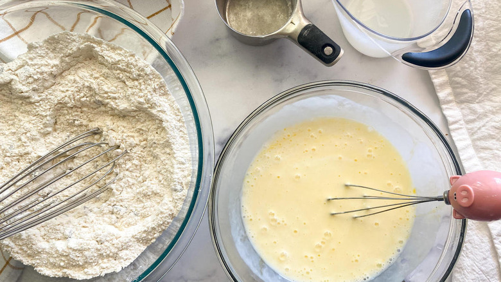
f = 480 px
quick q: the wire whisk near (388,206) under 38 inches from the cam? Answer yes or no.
Yes.
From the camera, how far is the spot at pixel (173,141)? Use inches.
14.4 inches.
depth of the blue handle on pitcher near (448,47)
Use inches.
15.1 inches.
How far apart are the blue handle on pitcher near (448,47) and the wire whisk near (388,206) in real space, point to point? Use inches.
5.5 inches.
